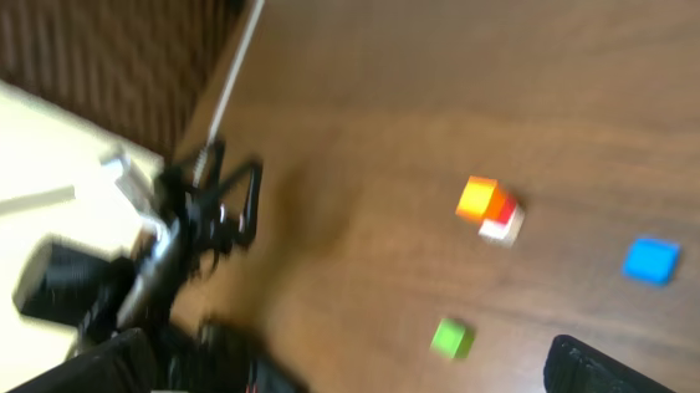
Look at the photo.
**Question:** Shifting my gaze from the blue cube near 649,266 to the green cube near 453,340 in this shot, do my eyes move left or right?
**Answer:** left

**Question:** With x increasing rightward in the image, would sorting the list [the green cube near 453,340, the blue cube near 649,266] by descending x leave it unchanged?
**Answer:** no

